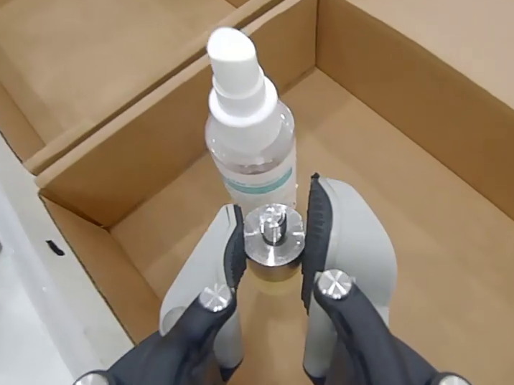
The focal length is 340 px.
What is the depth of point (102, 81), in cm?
28.4
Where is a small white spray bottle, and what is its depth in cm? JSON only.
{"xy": [250, 126], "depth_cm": 12.6}
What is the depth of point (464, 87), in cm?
18.7
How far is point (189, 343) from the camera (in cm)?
7.7
